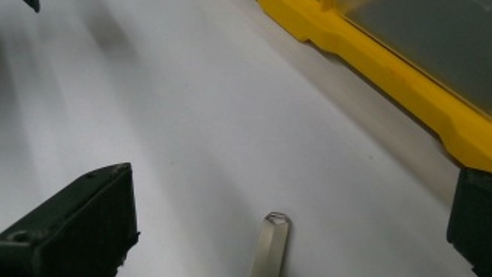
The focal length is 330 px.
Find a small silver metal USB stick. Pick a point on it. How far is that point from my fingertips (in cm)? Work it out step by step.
Where the fingertips would meet: pixel (284, 169), depth ~ 11.2 cm
Small silver metal USB stick: pixel (268, 258), depth ~ 14.5 cm
Ahead = object depth - fingertip depth = 14.5 - 11.2 = 3.3 cm
Right of the fingertips ~ -0.4 cm
Down from the fingertips ~ 4.1 cm
Total distance = sqrt(ahead**2 + right**2 + down**2) = sqrt(3.3**2 + (-0.4)**2 + 4.1**2) = 5.3 cm
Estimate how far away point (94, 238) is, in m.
0.068
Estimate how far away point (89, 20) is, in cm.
27.0
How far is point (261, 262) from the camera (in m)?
0.144
